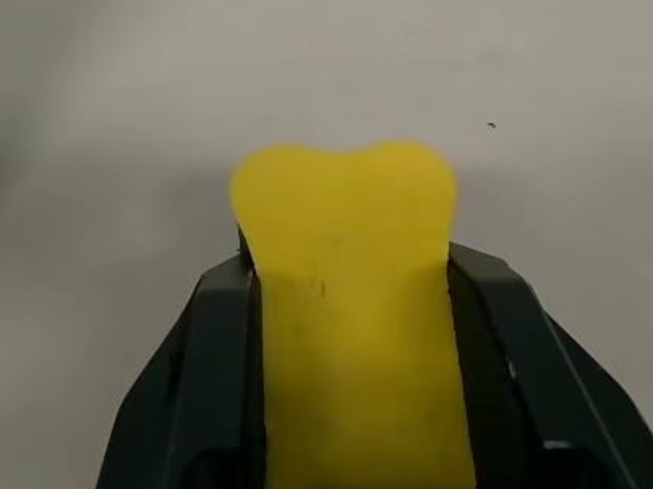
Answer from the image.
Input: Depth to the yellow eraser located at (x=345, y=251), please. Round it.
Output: 9 centimetres
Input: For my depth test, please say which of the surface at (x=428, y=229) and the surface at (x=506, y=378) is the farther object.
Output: the surface at (x=428, y=229)
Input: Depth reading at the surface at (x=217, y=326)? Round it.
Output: 7 centimetres
